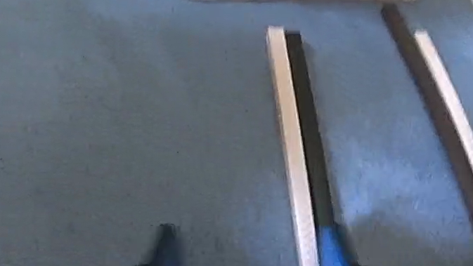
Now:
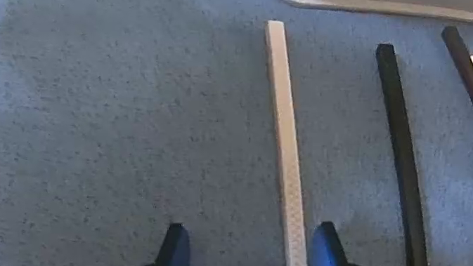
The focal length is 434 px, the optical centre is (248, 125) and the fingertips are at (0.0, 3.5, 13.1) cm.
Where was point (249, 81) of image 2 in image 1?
[147, 84]
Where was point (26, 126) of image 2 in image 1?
out of view
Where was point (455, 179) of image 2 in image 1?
[371, 164]
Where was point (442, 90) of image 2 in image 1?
[357, 74]
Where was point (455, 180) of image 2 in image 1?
[371, 165]
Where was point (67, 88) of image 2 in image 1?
out of view
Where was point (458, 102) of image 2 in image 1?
[378, 84]
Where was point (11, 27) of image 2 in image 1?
out of view
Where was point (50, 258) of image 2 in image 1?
out of view
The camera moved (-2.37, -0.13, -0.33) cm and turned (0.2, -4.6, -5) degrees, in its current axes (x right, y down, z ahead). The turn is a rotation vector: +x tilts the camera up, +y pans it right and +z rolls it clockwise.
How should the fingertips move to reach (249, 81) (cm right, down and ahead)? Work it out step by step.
Same point in image 1: (147, 84)
Lens distortion: small
With the camera's turn undone = (147, 84) rotated by (-0.2, 4.6, 5) degrees = (187, 79)
Parallax in x = 187 - 249 = -62 px
Pixels from centre = 187 - 248 = -61 px
Depth = (focal length * move right - pixels from centre * move ahead) / parallax = (434 * (-2.37) - (-61) * (-0.33)) / (-62) = (-1028.58 - 20.13) / (-62) = -1048.71 / (-62) = 16.9 cm
Right of the camera = (x - centre x) * depth / focal length = (249 - 248) * 16.9 / 434 = 0.0 cm
Down from the camera = (y - centre y) * depth / focal length = (81 - 125) * 16.9 / 434 = -1.7 cm
Offset = (right, down, depth) - fingertips = (0.0, -1.7, 16.9) - (0.0, 3.5, 13.1) = (0.0, -5.2, 3.8) cm
If I closed now, would that point be between the fingertips? no
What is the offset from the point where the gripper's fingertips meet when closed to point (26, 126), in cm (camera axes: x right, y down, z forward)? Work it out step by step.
Same point in image 1: out of view, so can't triangulate
Depth by eye ~ 13.1 cm
Right of the camera ~ -7.4 cm
Down from the camera ~ 0.0 cm
Offset = (right, down, depth) - fingertips = (-7.4, 0.0, 13.1) - (0.0, 3.5, 13.1) = (-7.4, -3.5, 0.0) cm
If I closed now, would that point be between the fingertips? no
